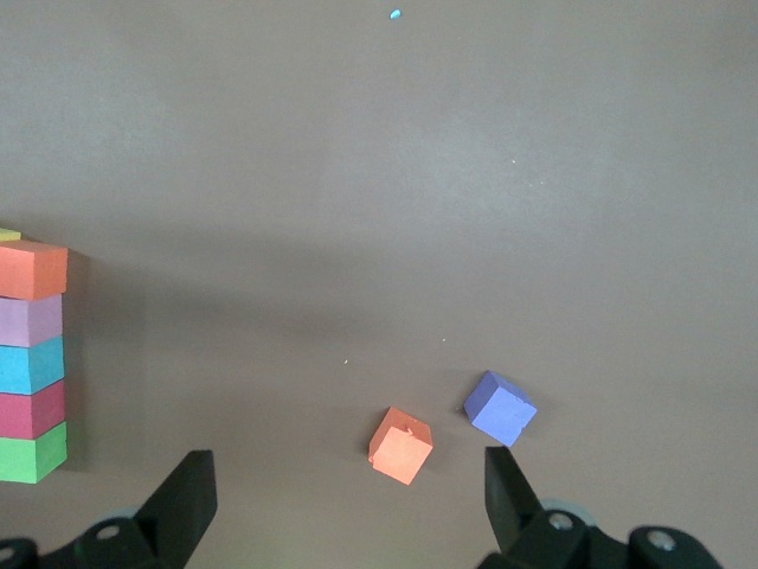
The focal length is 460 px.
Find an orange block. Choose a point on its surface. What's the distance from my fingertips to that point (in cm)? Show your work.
Where the fingertips would meet: pixel (351, 453), depth ≈ 16.4 cm
Orange block: pixel (400, 445), depth ≈ 56.3 cm
Forward = object depth − fingertip depth = 56.3 − 16.4 = 39.9 cm
Right of the fingertips ≈ 3.4 cm
Down from the fingertips ≈ 13.5 cm
Distance = √(forward² + right² + down²) = √(39.9² + 3.4² + 13.5²) = 42.3 cm
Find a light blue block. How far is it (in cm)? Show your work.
Pixel: (30, 370)
Opposite edges: (31, 347), (31, 394)
Apparent span = 394 − 347 = 47 px
Real span ≈ 5.9 cm
Depth = focal length × real span ÷ apparent span = 460 × 5.9 ÷ 47 = 57.7 cm
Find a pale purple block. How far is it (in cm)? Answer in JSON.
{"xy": [30, 323], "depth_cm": 54.5}
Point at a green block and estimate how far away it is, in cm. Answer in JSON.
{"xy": [27, 461], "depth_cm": 57.6}
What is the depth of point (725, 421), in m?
0.610
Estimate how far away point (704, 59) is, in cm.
53.1
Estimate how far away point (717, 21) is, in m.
0.524
